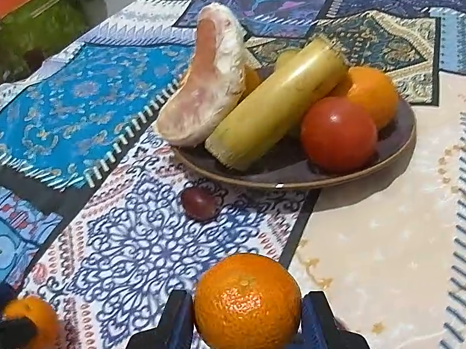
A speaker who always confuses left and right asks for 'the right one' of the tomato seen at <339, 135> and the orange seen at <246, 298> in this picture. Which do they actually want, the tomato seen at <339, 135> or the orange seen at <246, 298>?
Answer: the orange
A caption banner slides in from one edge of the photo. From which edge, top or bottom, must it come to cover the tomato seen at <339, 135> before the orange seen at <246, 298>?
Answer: top
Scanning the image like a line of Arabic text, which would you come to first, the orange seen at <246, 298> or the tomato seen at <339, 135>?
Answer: the tomato
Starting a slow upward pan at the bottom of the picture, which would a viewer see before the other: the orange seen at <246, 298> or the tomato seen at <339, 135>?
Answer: the orange
